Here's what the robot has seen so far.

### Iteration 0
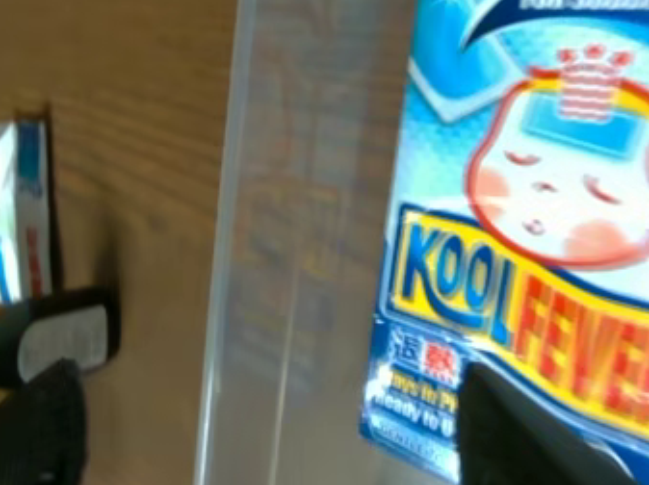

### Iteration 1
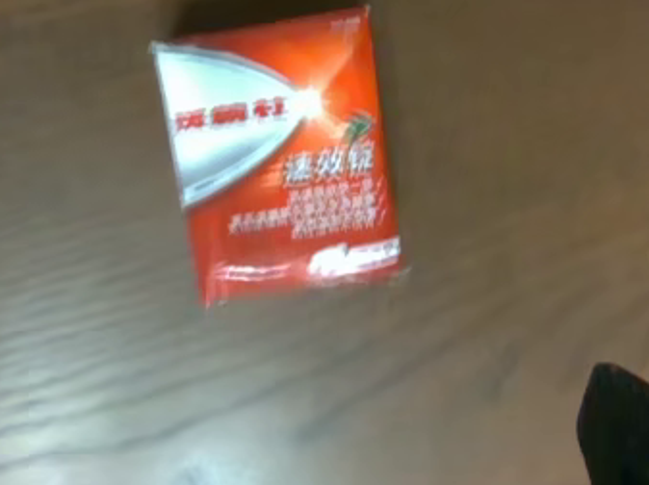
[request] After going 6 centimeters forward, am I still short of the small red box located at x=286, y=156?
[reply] Yes.
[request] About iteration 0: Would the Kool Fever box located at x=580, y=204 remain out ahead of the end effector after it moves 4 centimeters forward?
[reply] Yes.
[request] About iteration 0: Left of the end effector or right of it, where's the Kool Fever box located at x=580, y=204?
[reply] right
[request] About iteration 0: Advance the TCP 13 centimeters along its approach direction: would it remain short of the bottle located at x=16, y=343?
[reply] Yes.
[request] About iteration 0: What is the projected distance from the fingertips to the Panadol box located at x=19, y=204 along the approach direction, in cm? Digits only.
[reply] 28.5
